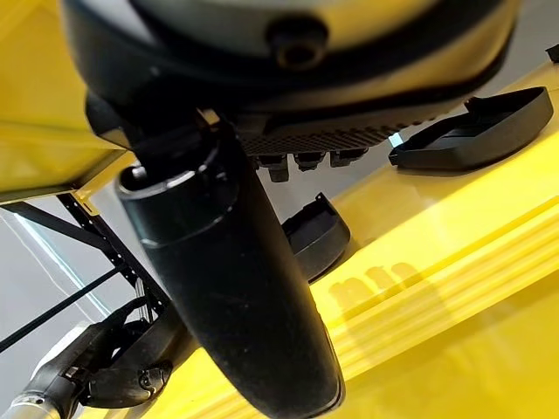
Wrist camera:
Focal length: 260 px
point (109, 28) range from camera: 4.2 centimetres
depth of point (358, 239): 35.0 centimetres
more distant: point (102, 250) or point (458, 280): Point (102, 250)
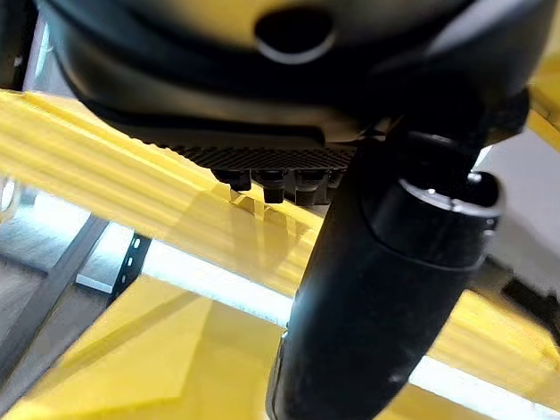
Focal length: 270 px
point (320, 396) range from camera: 7.5 centimetres
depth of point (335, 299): 6.6 centimetres
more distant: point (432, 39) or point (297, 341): Point (297, 341)
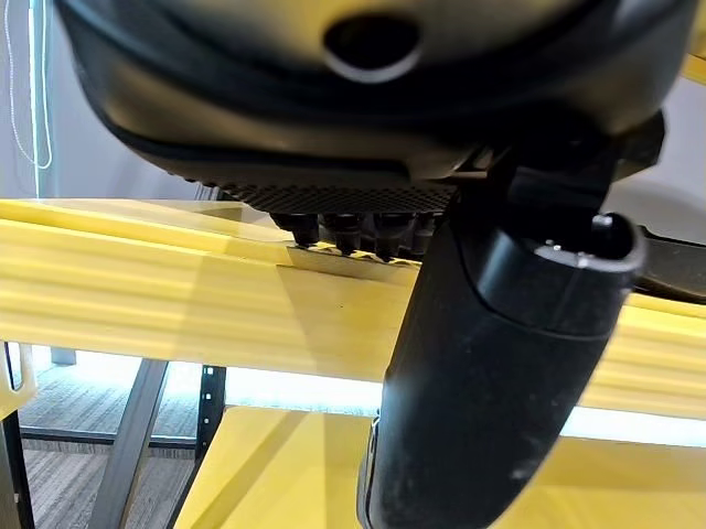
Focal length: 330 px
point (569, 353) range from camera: 6.0 centimetres
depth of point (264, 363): 12.2 centimetres
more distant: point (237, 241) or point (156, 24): Point (237, 241)
